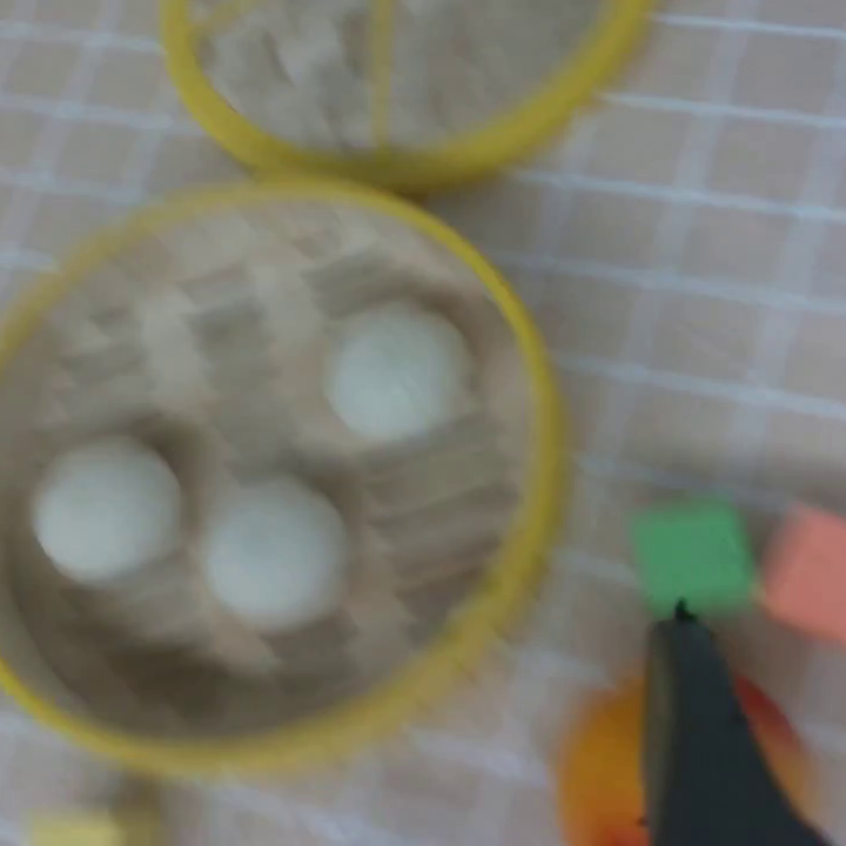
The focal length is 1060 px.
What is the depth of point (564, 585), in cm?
38.5
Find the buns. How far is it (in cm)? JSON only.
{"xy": [395, 369], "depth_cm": 36.6}
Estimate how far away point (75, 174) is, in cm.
49.9
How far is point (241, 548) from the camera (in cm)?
36.1
